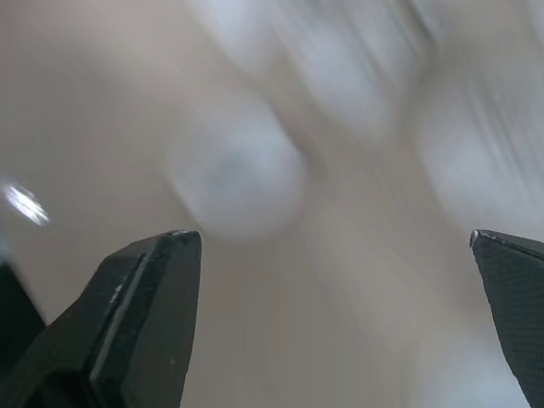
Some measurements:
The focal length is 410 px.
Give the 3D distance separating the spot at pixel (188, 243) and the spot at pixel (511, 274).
7.0 centimetres

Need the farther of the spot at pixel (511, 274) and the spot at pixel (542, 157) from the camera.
The spot at pixel (542, 157)

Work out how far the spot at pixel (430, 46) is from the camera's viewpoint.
22.2 centimetres

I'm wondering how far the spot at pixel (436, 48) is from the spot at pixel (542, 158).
8.7 centimetres

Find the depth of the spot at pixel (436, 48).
22.1 centimetres

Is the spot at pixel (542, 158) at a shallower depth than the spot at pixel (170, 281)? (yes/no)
No

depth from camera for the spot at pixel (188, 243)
9.2 centimetres

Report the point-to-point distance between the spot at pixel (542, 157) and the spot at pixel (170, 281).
17.4 centimetres

